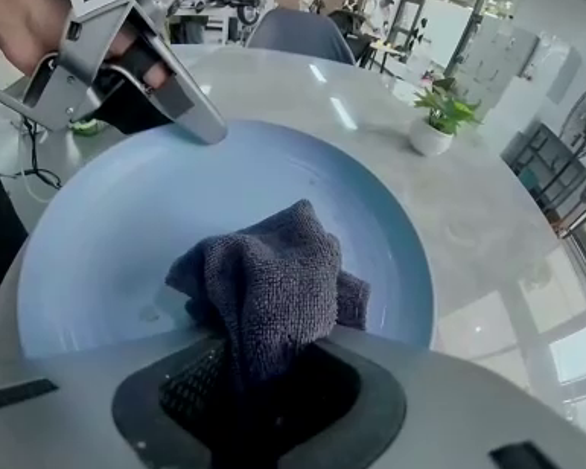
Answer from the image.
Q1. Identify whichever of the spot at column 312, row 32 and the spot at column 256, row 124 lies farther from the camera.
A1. The spot at column 312, row 32

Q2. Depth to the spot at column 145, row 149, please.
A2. 12.2 cm

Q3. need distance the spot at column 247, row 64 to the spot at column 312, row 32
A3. 57.6 cm

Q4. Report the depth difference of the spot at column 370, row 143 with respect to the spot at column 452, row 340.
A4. 12.4 cm

